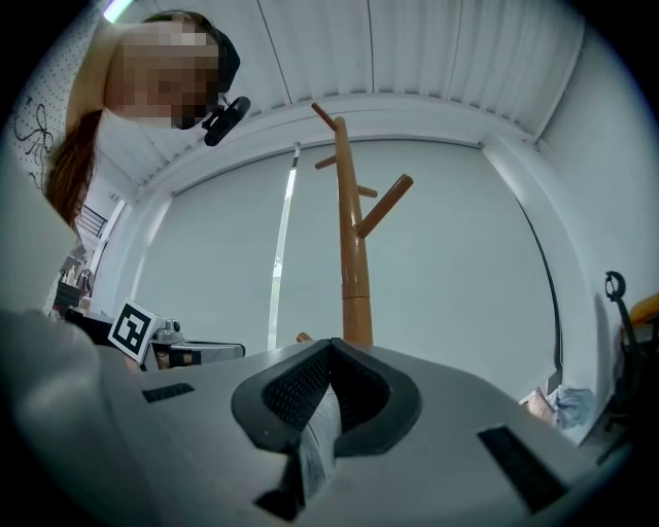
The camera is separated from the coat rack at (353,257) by 0.173 m.
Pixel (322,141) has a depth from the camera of 1.131 m.
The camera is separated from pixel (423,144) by 1.008 m.
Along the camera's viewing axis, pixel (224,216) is 1.009 m out.
